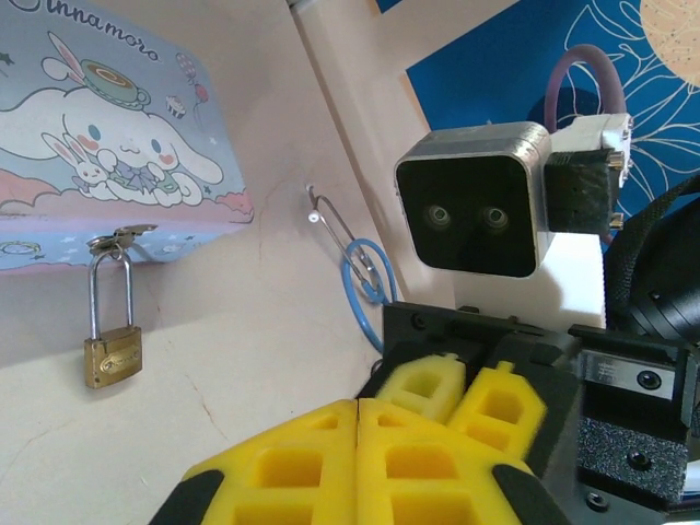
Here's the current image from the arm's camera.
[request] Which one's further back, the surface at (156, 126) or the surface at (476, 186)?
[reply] the surface at (156, 126)
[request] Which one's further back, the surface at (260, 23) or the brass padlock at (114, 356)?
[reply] the surface at (260, 23)
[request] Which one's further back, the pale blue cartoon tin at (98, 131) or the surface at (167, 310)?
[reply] the surface at (167, 310)
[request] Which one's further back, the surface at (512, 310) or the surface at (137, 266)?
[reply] the surface at (137, 266)
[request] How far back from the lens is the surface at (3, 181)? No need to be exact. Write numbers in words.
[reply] one hundred fifty-eight millimetres
